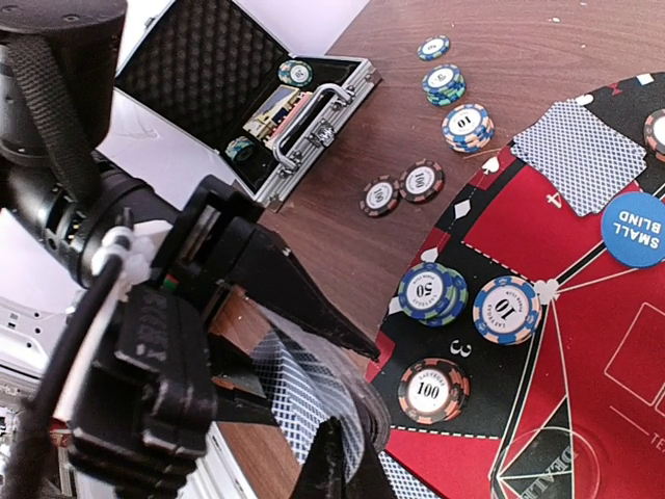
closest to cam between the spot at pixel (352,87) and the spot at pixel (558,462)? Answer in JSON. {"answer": "spot at pixel (558,462)"}
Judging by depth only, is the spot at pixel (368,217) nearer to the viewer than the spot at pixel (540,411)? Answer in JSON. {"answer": false}
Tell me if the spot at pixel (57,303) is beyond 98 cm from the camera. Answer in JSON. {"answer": false}
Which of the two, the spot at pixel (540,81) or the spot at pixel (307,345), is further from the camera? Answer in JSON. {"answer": "spot at pixel (540,81)"}
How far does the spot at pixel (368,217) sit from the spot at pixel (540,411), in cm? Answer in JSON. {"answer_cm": 20.5}
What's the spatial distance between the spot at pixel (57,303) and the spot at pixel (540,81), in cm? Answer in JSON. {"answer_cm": 70.9}
